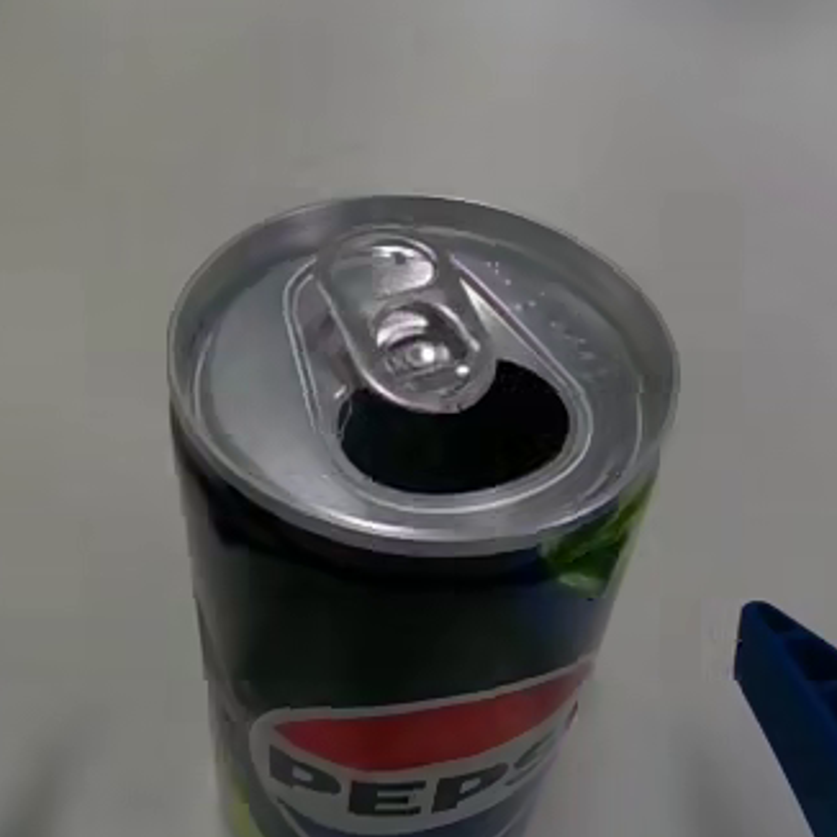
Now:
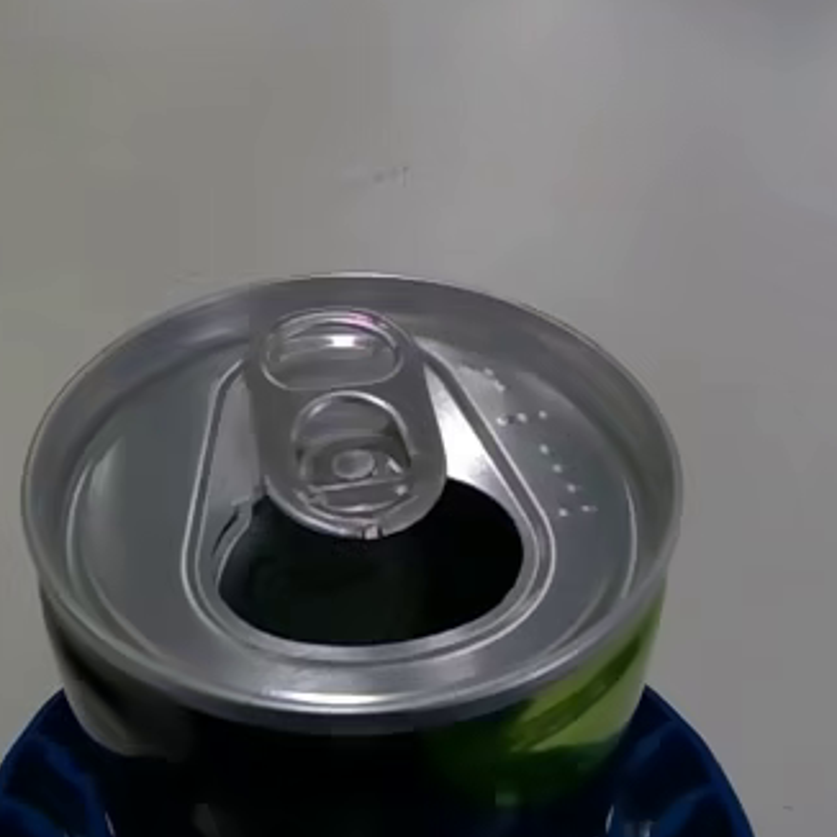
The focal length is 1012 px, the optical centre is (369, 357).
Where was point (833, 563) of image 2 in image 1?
[786, 480]
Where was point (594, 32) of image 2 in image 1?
[580, 16]
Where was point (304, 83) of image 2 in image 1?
[309, 56]
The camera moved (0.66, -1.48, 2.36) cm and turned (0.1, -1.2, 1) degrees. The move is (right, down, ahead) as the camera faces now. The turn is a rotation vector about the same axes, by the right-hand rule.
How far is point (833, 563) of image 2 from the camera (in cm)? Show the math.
Match in image 1: (786, 480)
Lens distortion: small
With the camera's turn undone = (786, 480) rotated by (-0.1, 1.2, -1) degrees = (813, 475)
Disparity in y = 475 - 563 = -88 px
Pixels from centre = 475 - 357 = 118 px
Depth = (focal length · move down - pixels from centre · move ahead) / disparity = (1012 · (-1.48) - 118 · 2.36) / (-88) = (-1497.76 - 278.48) / (-88) = -1776.24 / (-88) = 20.2 cm
